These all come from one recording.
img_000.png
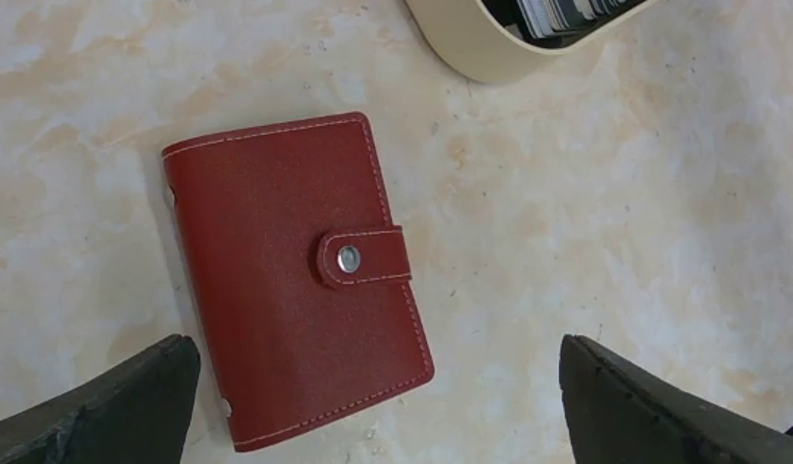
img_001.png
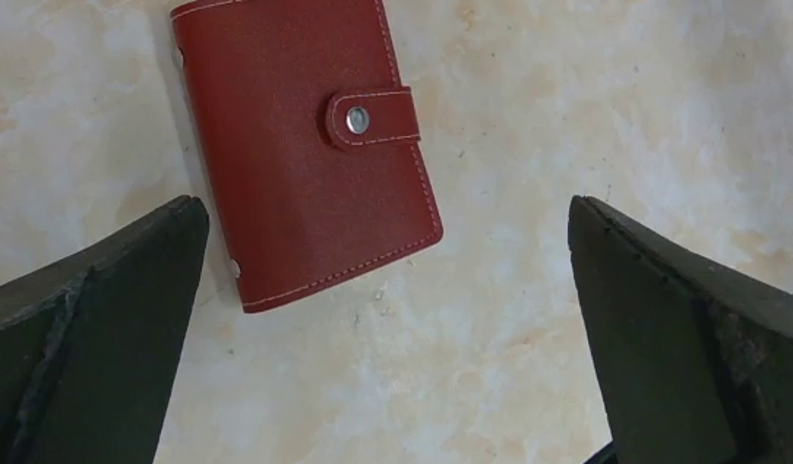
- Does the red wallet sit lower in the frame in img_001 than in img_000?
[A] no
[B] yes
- [A]
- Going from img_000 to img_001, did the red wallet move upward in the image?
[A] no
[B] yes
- [B]
